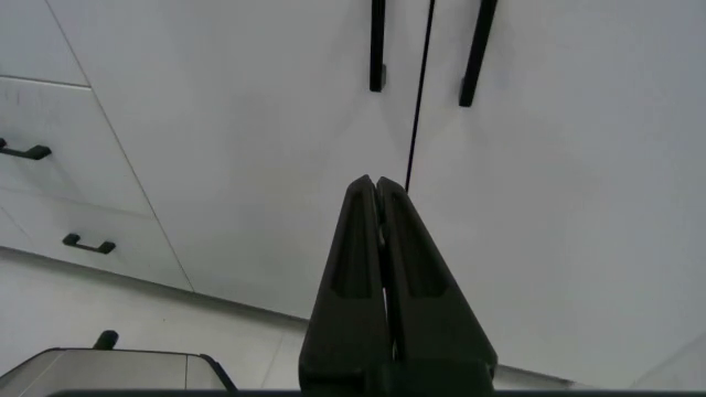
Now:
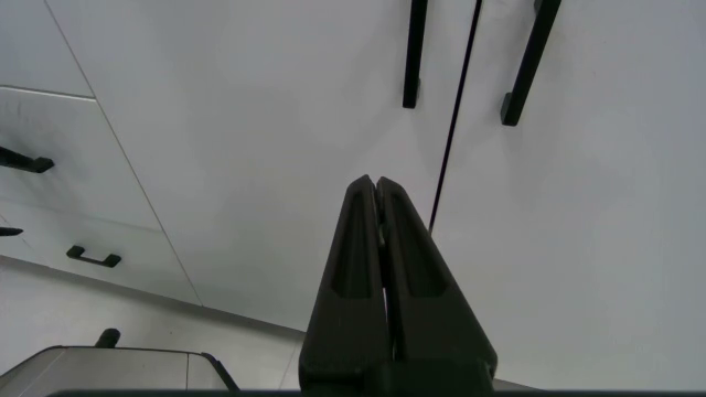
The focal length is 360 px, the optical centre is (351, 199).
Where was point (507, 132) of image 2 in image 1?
[466, 115]
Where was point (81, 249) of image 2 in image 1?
[76, 237]
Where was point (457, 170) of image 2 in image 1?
[423, 151]
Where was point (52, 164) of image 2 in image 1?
[49, 152]
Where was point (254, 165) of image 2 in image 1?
[239, 150]
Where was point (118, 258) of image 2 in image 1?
[112, 245]
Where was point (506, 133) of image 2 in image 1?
[466, 116]
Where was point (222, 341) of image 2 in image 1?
[214, 329]
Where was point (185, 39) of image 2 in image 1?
[173, 29]
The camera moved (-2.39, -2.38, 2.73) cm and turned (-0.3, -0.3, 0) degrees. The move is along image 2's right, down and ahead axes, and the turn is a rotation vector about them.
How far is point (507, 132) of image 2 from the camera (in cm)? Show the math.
Same point in image 1: (466, 115)
Lens distortion: small
Without the rotation = (466, 115) rotated by (0.3, 0.3, 0) degrees = (468, 113)
Disparity in x = 468 - 507 = -39 px
Pixels from centre = 468 - 351 = 117 px
Depth = (focal length * move right - pixels from centre * move ahead) / disparity = (360 * (-2.39) - 117 * 2.73) / (-39) = (-860.4 - 319.41) / (-39) = -1179.81 / (-39) = 30.3 cm
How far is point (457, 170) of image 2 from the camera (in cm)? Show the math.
Same point in image 1: (423, 151)
Lens distortion: small
Without the rotation = (423, 151) rotated by (0.3, 0.3, 0) degrees = (425, 149)
Disparity in x = 425 - 457 = -32 px
Pixels from centre = 425 - 351 = 74 px
Depth = (focal length * move right - pixels from centre * move ahead) / disparity = (360 * (-2.39) - 74 * 2.73) / (-32) = (-860.4 - 202.02) / (-32) = -1062.42 / (-32) = 33.2 cm
